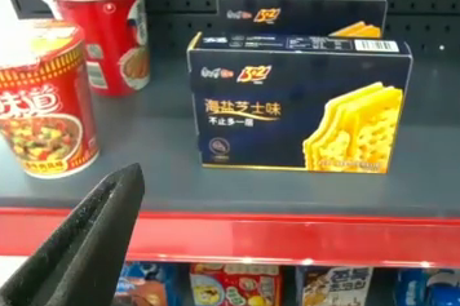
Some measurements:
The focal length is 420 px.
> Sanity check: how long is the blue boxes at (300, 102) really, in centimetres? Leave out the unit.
15.3
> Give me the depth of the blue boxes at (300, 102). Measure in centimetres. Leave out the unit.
30.7
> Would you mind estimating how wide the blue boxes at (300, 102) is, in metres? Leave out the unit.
0.101
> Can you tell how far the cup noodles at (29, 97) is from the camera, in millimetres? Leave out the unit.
289
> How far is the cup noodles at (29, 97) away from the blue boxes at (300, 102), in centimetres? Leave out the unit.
18.9
